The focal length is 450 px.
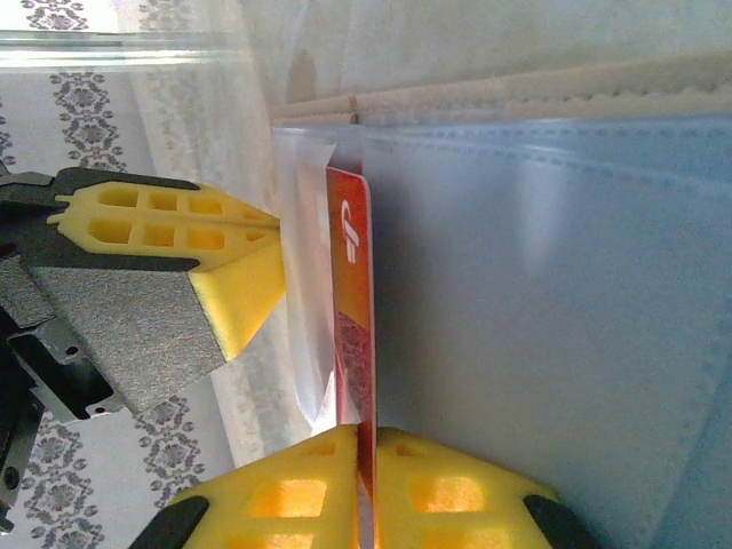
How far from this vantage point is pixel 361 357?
87 millimetres

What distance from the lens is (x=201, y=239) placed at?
12.8 cm

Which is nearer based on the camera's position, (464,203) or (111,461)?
(464,203)

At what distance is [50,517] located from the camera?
0.55 metres

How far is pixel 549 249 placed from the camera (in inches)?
2.42

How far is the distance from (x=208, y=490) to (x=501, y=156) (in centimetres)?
6.5

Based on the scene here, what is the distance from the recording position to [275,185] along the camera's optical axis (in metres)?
0.16

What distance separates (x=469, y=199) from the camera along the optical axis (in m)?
0.07

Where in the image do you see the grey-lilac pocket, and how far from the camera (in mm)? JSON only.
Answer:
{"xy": [538, 297], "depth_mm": 65}

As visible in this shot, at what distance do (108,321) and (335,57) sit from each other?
0.279ft

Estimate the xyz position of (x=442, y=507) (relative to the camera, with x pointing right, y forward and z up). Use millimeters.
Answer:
(12, 72, -37)

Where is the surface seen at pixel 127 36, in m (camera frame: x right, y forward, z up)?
(-0.287, 0.535, 0.293)

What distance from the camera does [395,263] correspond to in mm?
100

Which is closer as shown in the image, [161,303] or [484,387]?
[484,387]

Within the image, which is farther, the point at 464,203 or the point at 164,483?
the point at 164,483

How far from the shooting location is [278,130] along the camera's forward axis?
5.46 inches

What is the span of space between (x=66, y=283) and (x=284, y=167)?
2.64 inches
